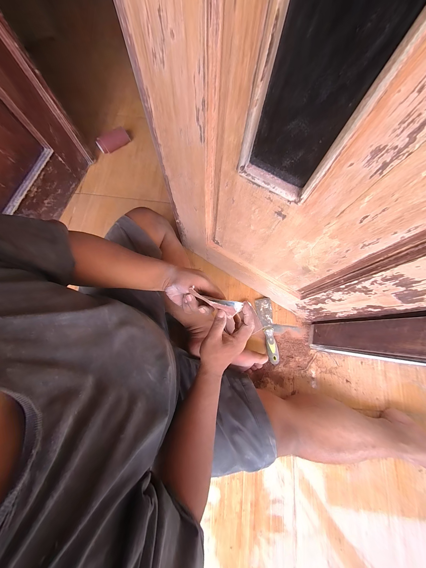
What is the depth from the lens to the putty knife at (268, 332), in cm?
59.8
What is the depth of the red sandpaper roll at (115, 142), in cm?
73.7
